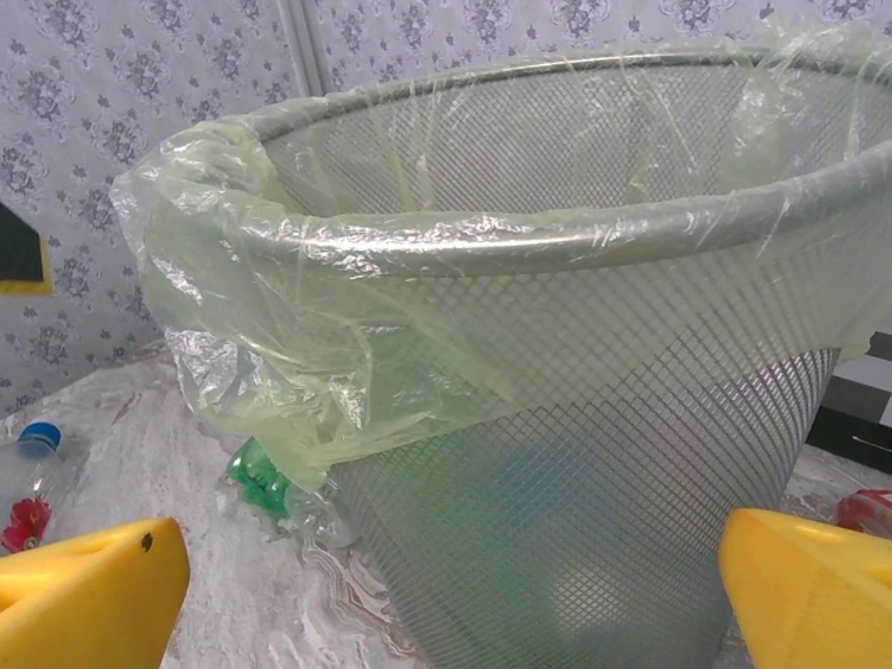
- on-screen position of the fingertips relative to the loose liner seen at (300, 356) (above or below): below
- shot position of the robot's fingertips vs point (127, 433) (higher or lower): lower
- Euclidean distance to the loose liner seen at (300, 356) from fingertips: 7 cm
